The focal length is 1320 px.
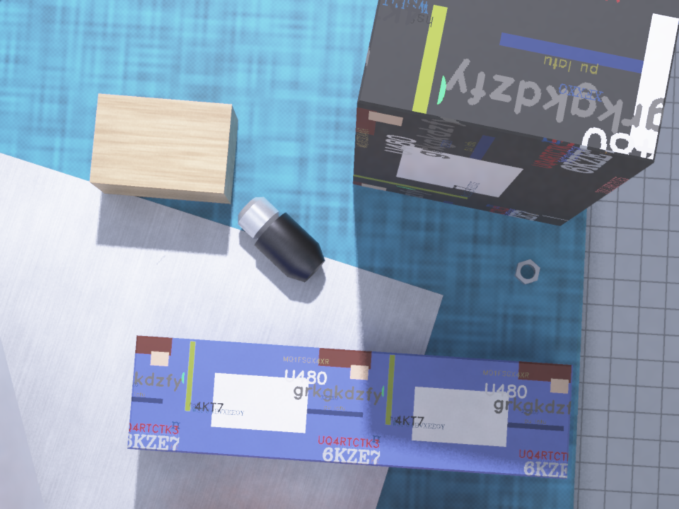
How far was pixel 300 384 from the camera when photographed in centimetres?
53.7

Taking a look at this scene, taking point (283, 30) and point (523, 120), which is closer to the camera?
point (523, 120)

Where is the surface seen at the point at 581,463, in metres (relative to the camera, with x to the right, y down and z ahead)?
(0.260, 0.224, 1.416)

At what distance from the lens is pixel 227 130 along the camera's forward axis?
1.804 feet

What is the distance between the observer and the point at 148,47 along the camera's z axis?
589 millimetres

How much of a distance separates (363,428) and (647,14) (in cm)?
21.0

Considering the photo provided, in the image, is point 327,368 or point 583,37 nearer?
point 583,37

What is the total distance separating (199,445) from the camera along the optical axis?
53.4 centimetres

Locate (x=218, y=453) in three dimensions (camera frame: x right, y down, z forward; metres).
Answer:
(-0.049, 0.081, 0.534)

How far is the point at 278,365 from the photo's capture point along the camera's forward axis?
0.54 m

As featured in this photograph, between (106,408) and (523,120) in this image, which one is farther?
(106,408)

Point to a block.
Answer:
[164,148]

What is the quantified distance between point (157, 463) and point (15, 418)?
0.06m

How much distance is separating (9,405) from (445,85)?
257mm

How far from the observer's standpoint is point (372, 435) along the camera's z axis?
0.54 metres

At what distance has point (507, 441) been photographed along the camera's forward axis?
534 millimetres

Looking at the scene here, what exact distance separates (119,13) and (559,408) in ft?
0.85

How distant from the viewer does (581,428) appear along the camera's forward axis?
1.42 metres
